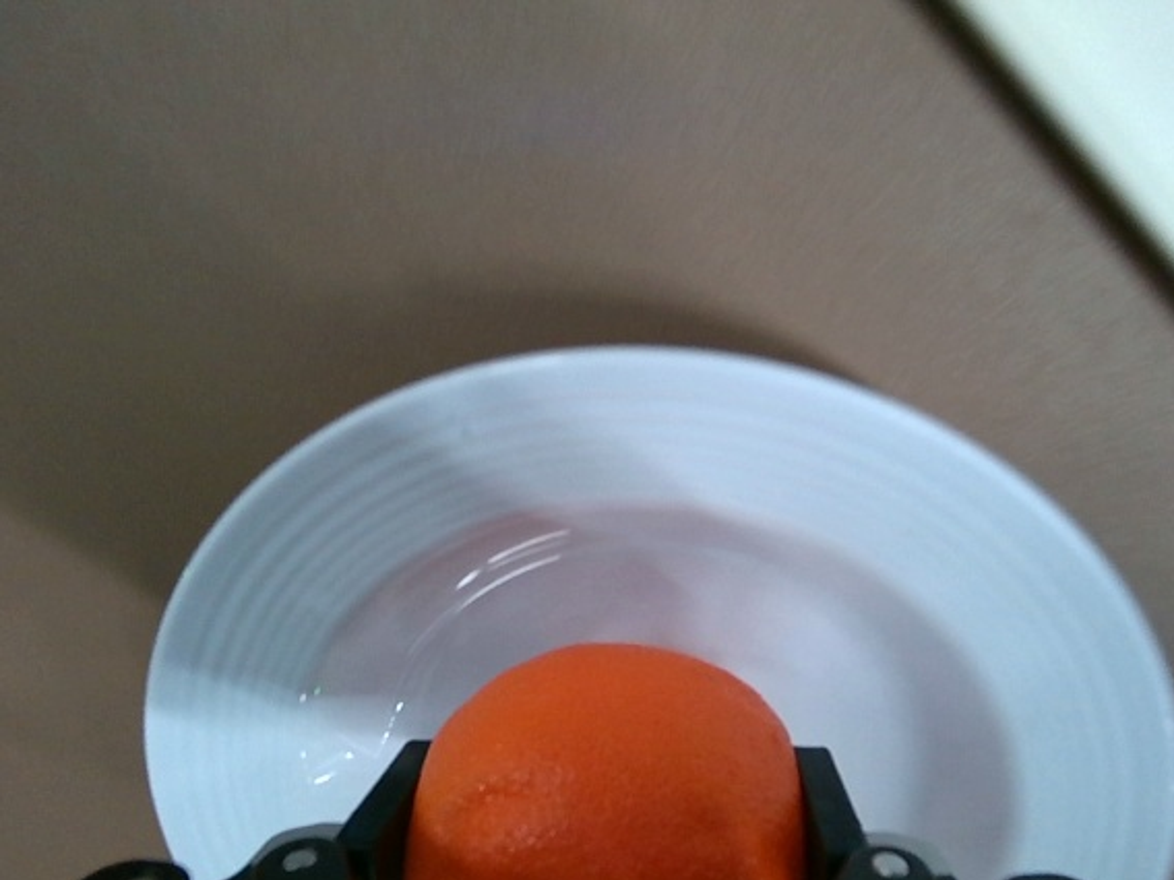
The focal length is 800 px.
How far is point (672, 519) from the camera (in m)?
0.165
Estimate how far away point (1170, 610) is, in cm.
17.4
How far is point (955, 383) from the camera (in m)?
0.159
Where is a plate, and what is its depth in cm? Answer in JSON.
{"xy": [751, 515], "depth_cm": 16.2}
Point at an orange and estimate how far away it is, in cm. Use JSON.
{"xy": [608, 825], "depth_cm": 11.6}
